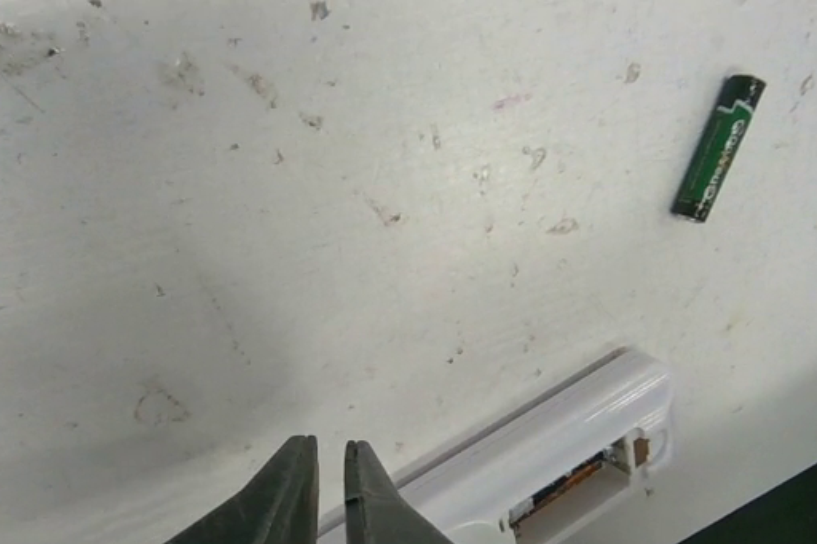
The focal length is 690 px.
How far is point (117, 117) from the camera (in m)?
0.14
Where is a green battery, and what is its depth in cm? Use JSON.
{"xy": [741, 91], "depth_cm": 20.0}
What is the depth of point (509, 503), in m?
0.20
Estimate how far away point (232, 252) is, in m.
0.16
